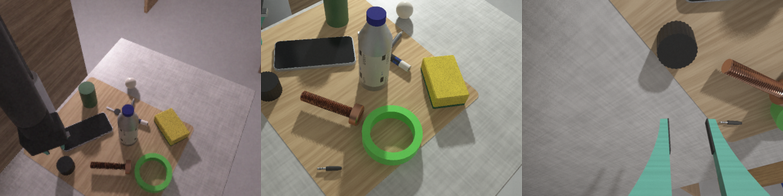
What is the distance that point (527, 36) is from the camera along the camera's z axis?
24.3 centimetres

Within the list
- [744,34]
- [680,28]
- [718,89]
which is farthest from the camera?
[718,89]

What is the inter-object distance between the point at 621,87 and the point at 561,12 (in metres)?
0.126

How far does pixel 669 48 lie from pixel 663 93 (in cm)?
10.4

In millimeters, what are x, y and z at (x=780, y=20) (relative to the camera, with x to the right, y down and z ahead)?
(145, -87, 223)

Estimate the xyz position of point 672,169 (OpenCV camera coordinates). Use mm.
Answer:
(50, 177, 489)

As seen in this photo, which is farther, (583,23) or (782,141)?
(782,141)

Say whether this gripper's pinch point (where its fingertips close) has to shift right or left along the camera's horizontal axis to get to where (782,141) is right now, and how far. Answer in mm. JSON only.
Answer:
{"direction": "right", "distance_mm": 233}

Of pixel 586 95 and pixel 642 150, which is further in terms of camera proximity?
pixel 642 150

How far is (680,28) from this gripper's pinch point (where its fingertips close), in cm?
10.9

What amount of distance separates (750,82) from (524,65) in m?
0.305

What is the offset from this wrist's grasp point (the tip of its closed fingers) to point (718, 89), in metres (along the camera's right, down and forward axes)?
(0.073, -0.031, 0.145)

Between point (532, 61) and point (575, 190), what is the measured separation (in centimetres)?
47.4

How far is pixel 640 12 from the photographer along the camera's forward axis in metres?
0.219

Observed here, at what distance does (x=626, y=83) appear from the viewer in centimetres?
29.5

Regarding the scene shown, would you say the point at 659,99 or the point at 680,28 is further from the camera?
the point at 659,99

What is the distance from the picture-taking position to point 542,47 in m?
0.254

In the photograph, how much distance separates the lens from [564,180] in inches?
21.67

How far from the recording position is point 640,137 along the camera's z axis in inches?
15.52

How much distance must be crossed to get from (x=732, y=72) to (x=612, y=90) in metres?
0.175

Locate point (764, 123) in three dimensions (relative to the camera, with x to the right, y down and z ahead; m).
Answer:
(0.202, 0.046, 0.353)

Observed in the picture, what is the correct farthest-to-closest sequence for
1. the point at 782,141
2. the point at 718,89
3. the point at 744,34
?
the point at 782,141 > the point at 718,89 > the point at 744,34

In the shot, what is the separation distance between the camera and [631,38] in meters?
0.242

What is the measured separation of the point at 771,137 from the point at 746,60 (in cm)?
20.8

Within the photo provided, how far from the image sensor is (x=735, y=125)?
1.178ft

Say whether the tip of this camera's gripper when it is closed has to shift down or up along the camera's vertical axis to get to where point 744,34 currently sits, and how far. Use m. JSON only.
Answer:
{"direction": "up", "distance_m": 0.093}

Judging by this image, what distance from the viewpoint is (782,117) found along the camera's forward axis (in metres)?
0.304
